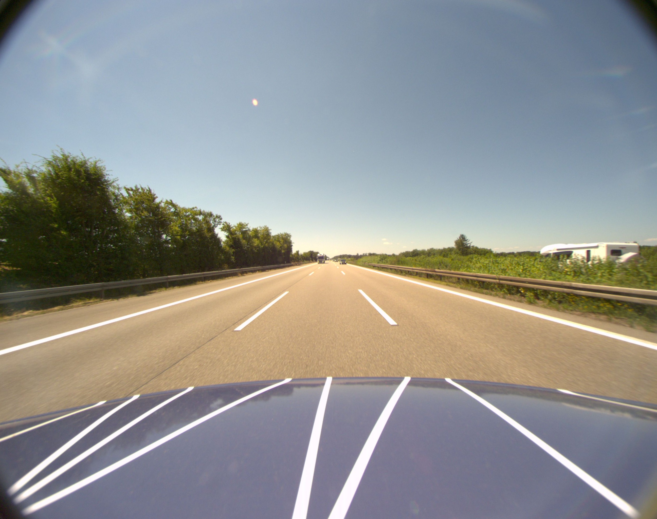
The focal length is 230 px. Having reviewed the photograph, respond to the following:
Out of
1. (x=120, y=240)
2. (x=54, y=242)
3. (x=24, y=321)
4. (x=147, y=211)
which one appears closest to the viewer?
(x=24, y=321)

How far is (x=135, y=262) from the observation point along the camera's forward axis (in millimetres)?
14725

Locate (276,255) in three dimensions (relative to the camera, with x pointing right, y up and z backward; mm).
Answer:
(-11560, 1329, -49997)

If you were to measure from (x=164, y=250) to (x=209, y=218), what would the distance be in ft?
29.6

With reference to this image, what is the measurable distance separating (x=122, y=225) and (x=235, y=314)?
12235 millimetres

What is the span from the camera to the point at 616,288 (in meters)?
5.95

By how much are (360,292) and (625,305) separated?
7943mm

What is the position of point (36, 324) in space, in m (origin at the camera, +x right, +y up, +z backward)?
(-8.67, -1.85, -6.83)

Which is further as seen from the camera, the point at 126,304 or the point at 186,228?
the point at 186,228

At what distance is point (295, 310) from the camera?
7571 mm

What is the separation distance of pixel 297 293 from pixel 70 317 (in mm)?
7895

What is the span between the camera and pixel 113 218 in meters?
13.1

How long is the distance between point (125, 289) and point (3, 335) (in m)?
5.67

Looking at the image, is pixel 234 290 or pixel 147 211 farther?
pixel 147 211

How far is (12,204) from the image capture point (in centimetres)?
934

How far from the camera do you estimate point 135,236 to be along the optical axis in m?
15.2

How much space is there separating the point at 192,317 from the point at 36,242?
9.35 meters

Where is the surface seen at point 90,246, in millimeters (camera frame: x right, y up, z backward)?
(-12950, 851, -12476)

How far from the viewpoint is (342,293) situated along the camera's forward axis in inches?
430

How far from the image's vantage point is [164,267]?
17172mm

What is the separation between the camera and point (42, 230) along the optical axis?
9948 mm

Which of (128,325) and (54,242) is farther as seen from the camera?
(54,242)

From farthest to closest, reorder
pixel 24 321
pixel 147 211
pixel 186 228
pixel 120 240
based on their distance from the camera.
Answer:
pixel 186 228 > pixel 147 211 > pixel 120 240 > pixel 24 321
